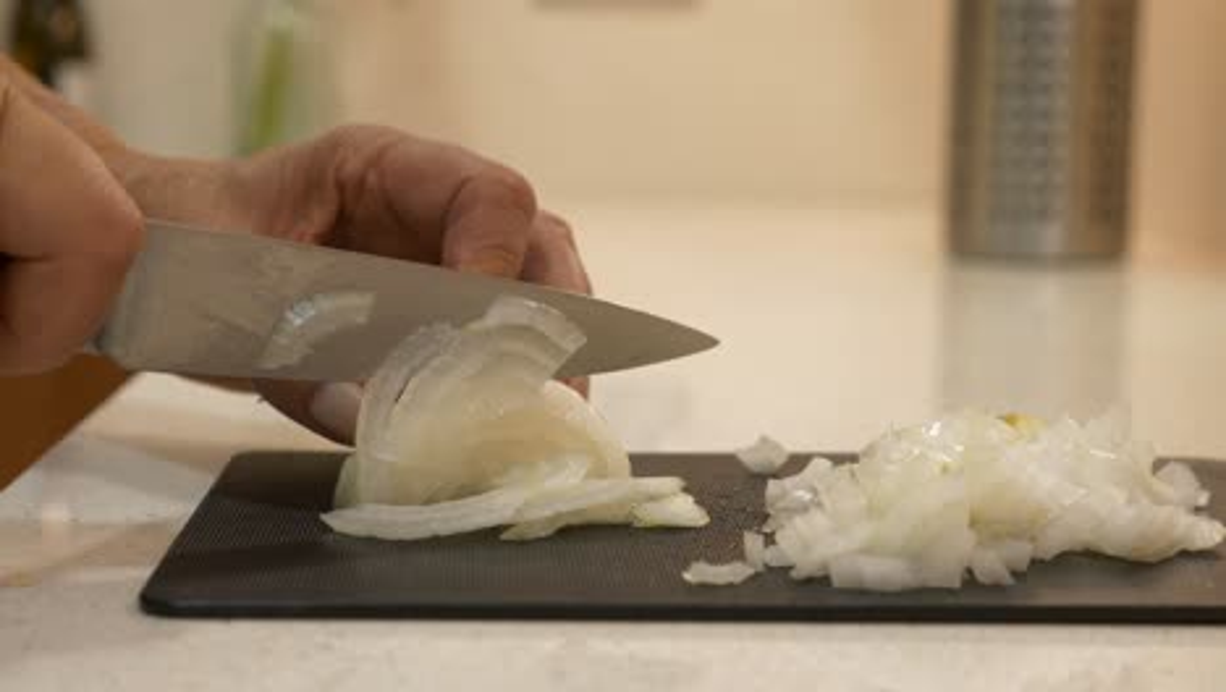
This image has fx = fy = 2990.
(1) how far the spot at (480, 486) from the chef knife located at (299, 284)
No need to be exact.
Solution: It comes to 9 centimetres.
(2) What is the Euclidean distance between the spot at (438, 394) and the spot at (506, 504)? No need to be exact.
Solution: I get 5 centimetres.
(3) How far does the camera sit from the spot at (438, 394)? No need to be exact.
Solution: Maybe 96 centimetres.
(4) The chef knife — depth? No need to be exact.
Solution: Close to 98 centimetres.
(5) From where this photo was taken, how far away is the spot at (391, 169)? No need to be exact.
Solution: Depth: 114 centimetres.
